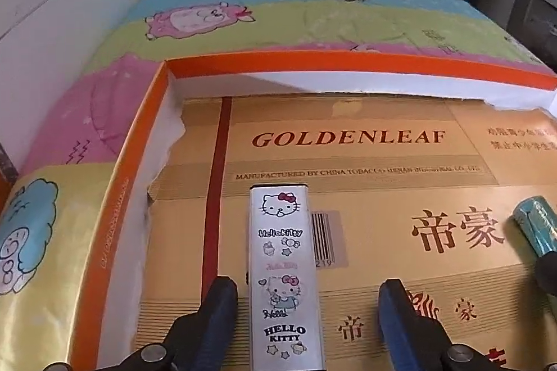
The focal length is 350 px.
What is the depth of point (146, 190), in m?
0.152
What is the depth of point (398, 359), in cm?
8.8
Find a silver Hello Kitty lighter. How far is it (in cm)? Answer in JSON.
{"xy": [287, 337], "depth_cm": 10.6}
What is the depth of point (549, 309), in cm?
12.5
